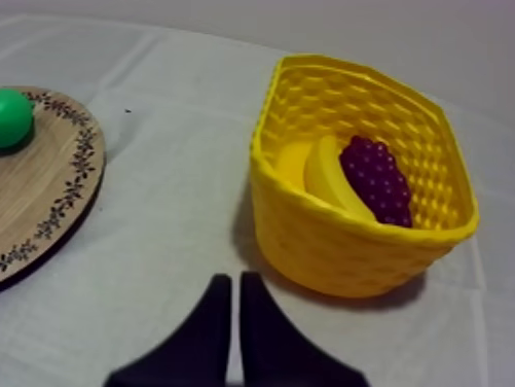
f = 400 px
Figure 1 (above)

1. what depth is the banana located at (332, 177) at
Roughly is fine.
Estimated at 37 cm.
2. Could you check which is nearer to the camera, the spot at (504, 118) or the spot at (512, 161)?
The nearer one is the spot at (512, 161).
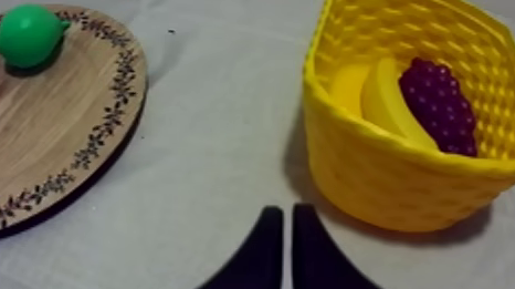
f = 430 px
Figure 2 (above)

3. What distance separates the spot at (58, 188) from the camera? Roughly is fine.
Roughly 29 cm.
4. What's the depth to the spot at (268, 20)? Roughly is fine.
48 cm or so.
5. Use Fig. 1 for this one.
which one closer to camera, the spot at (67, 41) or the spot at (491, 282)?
The spot at (491, 282) is closer to the camera.
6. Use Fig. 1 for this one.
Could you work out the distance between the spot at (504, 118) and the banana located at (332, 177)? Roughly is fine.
Roughly 47 cm in a straight line.
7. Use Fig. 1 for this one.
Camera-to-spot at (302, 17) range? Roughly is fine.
59 cm or so.
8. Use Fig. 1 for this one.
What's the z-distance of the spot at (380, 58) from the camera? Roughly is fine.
About 61 cm from the camera.
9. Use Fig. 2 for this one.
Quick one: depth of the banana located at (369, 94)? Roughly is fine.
It's roughly 37 cm from the lens.
